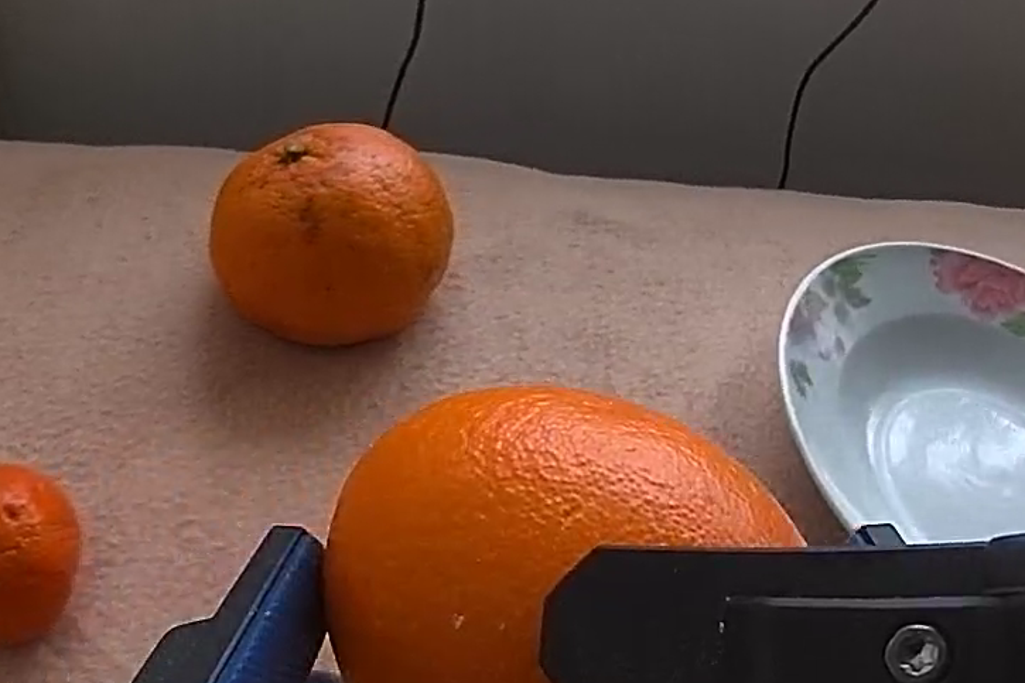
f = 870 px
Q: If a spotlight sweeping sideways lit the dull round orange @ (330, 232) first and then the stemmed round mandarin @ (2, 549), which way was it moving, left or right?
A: Left.
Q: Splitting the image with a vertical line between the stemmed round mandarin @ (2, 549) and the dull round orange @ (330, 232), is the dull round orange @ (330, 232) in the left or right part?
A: Right.
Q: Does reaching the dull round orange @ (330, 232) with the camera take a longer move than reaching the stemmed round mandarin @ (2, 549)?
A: Yes.
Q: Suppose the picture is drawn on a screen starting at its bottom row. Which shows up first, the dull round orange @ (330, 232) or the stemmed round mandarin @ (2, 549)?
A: The stemmed round mandarin.
